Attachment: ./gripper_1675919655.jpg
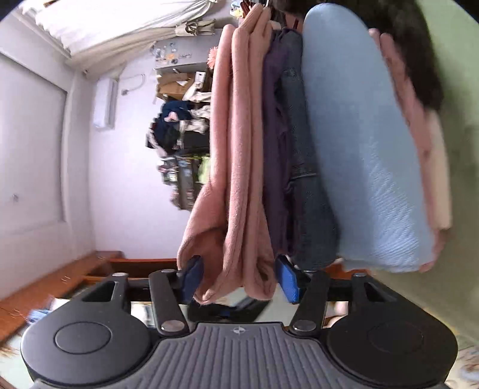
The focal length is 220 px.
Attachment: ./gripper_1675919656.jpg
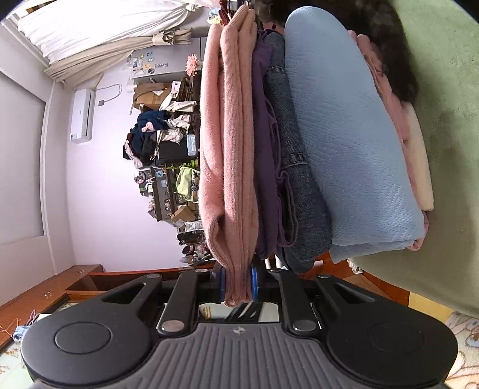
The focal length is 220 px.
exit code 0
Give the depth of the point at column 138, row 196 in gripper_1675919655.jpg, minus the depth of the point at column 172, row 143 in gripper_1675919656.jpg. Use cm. 45 cm
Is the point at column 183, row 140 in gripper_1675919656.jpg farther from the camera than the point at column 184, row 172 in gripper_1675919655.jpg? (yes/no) no
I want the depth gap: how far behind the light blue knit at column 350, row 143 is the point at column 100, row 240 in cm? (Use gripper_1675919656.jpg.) approx. 227 cm
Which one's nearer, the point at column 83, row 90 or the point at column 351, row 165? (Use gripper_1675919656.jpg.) the point at column 351, row 165
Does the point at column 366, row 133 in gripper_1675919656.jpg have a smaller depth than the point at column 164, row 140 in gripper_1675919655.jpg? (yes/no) yes
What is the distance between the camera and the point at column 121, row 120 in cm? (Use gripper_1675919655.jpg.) approx. 247 cm
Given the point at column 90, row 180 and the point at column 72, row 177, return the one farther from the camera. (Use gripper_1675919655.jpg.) the point at column 90, row 180
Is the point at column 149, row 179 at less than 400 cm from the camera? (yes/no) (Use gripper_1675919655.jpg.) yes
